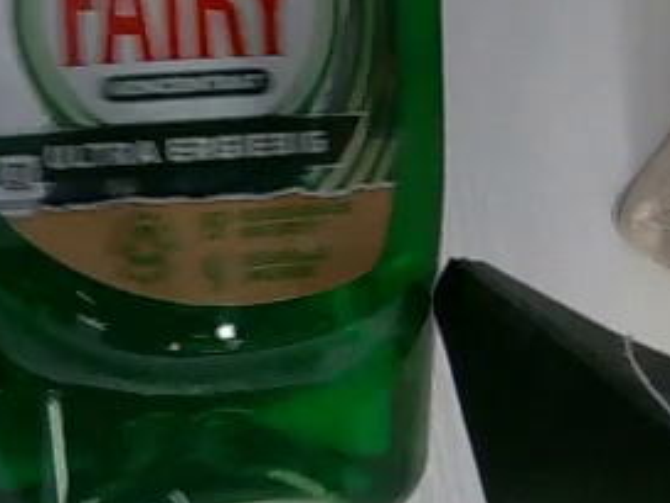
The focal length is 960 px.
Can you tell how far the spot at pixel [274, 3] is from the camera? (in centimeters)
12.6 centimeters
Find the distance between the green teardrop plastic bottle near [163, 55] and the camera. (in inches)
4.8 inches
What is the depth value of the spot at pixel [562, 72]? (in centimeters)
21.3 centimeters
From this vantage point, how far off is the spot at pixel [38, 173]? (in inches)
4.8 inches
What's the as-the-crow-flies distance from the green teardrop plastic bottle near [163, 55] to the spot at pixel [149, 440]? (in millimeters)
53 millimeters
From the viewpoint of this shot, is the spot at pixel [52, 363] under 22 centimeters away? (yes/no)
yes
